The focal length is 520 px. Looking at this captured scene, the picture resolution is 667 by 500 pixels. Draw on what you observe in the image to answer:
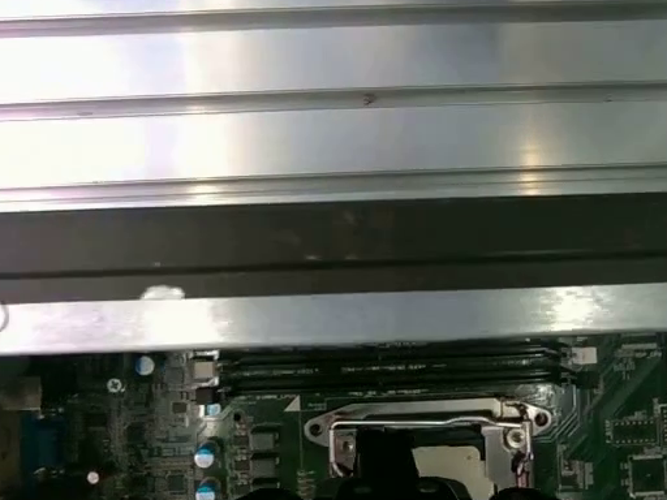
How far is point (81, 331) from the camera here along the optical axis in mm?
68

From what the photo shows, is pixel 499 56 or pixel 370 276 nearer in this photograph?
pixel 370 276

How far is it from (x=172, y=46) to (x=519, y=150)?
0.17 meters

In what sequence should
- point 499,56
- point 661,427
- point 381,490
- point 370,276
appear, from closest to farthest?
point 370,276 < point 381,490 < point 661,427 < point 499,56

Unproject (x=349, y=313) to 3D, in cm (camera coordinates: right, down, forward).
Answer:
(0.2, 0.8, 6.7)

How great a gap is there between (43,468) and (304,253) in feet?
0.65

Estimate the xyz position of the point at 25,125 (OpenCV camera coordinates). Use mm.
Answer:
(-146, -59, 248)

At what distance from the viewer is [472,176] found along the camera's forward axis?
0.812 ft

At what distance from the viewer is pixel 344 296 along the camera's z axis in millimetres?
67

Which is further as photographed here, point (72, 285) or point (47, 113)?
point (47, 113)

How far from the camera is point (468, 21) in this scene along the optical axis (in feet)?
0.81

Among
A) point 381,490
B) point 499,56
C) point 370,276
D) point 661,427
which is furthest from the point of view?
point 499,56

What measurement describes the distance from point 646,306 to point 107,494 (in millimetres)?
219

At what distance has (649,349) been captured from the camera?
0.21 meters

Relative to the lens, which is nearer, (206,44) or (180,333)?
(180,333)

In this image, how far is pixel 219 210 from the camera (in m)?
0.07

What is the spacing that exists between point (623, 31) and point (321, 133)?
0.508 ft

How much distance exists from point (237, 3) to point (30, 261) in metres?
0.21

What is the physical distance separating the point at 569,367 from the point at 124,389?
18.2cm

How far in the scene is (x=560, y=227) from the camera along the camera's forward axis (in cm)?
6.6

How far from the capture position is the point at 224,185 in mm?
248

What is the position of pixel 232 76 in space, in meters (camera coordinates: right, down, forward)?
(-0.048, -0.083, 0.248)

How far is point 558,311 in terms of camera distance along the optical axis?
0.219ft
